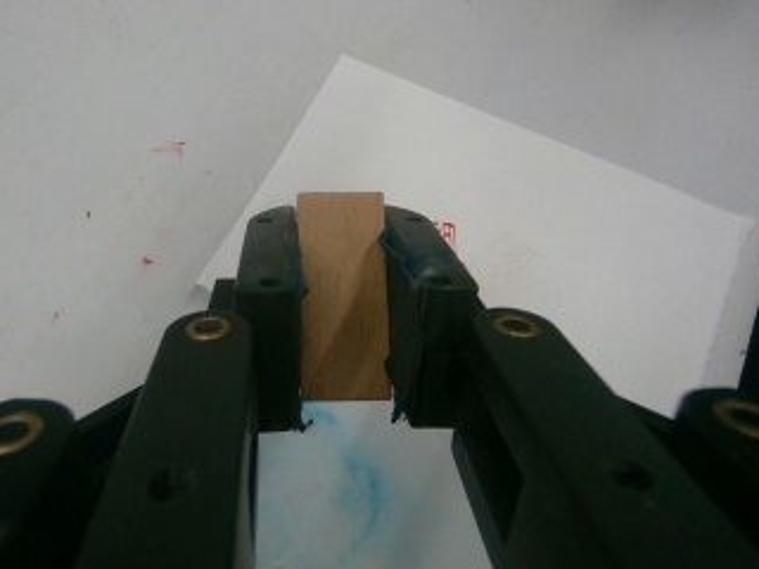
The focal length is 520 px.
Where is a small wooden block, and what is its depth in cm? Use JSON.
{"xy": [340, 219], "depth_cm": 9.8}
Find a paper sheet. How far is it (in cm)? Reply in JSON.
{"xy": [589, 247], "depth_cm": 16.7}
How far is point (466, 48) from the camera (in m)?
0.192
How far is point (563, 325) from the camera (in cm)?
16.0
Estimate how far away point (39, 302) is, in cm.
16.9
